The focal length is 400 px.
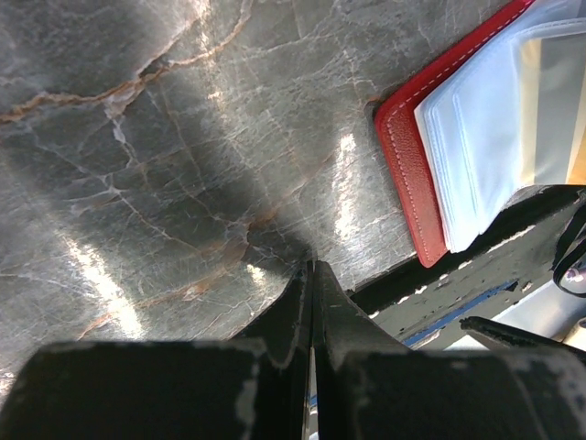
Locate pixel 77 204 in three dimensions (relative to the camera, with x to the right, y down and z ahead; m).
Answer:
(-0.048, -0.003, 0.092)

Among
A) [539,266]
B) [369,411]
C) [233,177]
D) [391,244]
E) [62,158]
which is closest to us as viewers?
[369,411]

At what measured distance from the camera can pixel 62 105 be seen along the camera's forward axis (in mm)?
78

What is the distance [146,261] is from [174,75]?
52 mm

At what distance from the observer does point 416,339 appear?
0.852 feet

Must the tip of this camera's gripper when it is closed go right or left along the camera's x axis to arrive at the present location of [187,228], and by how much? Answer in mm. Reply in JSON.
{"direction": "left", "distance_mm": 37}

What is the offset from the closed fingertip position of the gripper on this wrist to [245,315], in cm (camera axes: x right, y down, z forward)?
(-2.5, 1.7, 0.3)

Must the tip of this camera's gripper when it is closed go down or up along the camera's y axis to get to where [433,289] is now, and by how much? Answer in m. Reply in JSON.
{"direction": "down", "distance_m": 0.021}

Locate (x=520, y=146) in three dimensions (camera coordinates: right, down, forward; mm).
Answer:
(94, -31, 158)

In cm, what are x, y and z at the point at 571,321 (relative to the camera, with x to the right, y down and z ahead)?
(42.0, 15.3, 56.6)

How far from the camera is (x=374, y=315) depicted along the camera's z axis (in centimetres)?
20.9

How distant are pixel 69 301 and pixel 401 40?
11.2cm

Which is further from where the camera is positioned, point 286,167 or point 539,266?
point 539,266

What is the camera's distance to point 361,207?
14.3 centimetres

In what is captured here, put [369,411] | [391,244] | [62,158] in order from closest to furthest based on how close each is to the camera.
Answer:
[369,411]
[62,158]
[391,244]

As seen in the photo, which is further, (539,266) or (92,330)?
(539,266)

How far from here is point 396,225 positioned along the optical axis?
0.534 ft

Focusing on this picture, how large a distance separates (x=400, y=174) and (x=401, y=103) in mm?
28

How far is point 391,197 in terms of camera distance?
0.148 meters

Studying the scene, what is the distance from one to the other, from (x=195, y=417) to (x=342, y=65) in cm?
9.2

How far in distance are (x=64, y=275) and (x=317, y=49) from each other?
0.083 meters

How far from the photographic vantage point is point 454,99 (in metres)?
0.122

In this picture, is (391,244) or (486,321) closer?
(486,321)

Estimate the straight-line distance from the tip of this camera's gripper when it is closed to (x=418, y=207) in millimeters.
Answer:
48

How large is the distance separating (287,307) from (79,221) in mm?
53

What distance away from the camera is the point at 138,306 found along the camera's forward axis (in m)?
0.121

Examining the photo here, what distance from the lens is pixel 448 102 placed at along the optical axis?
121 mm
